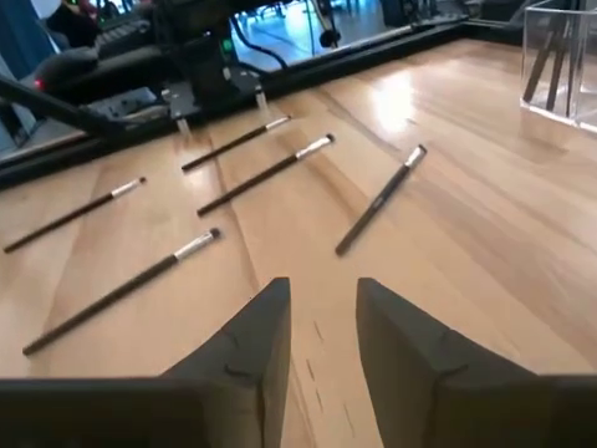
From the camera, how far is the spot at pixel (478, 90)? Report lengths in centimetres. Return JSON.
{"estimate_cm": 40.5}
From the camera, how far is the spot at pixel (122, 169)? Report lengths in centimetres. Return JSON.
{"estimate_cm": 45.2}
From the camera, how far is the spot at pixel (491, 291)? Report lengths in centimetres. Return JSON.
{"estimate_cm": 19.6}
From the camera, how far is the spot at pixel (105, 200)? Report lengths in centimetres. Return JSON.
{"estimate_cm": 38.9}
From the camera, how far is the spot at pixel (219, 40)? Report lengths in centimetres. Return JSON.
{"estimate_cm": 50.5}
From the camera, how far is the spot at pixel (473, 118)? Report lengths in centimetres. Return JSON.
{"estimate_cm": 35.5}
